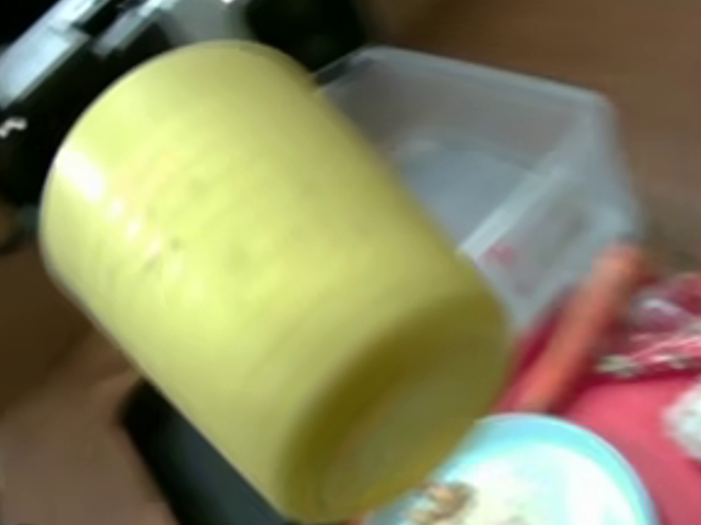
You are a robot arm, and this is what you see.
**how far away is the surface at column 177, row 306 from the camera in this shot
In centimetres, please. Round it. Answer in a sentence.**
The surface at column 177, row 306 appears at a camera distance of 14 centimetres.

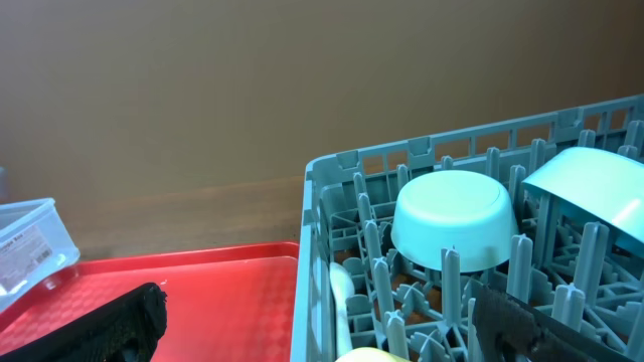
**how far away is the surface at column 491, row 149 from the camera in this shot
In centimetres, please. Round it. Answer in a sentence.**
The surface at column 491, row 149 appears at a camera distance of 41 centimetres.

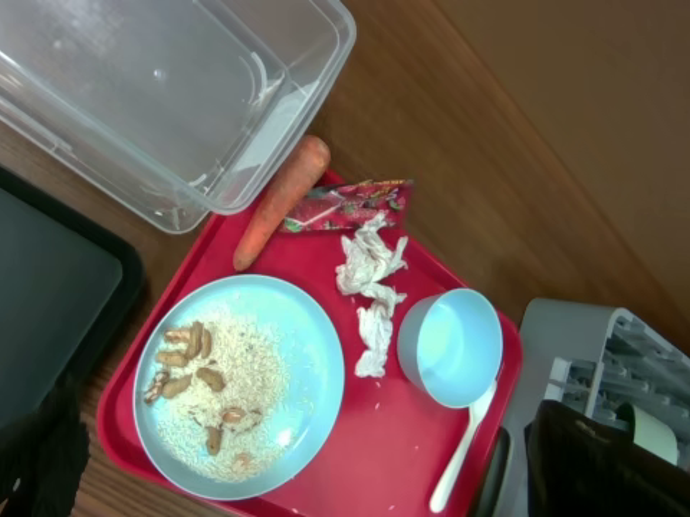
**how far away is the surface at column 643, row 193 from the camera in this shot
In centimetres, please. Round it. Answer in a sentence.**
The surface at column 643, row 193 appears at a camera distance of 64 centimetres.

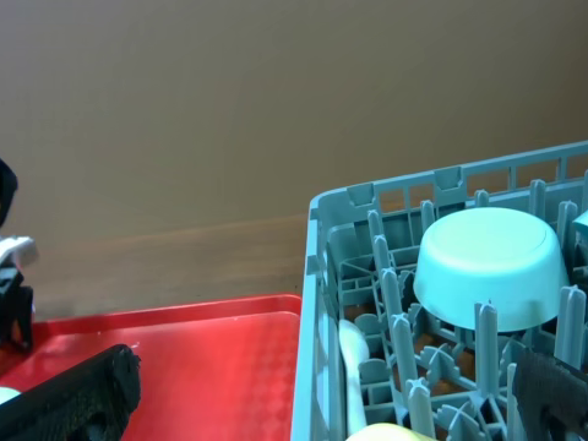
**how far away is the surface at column 365, row 170 from the camera in this shot
In centimetres, please. Round it. Answer in a sentence.**
The surface at column 365, row 170 appears at a camera distance of 61 centimetres.

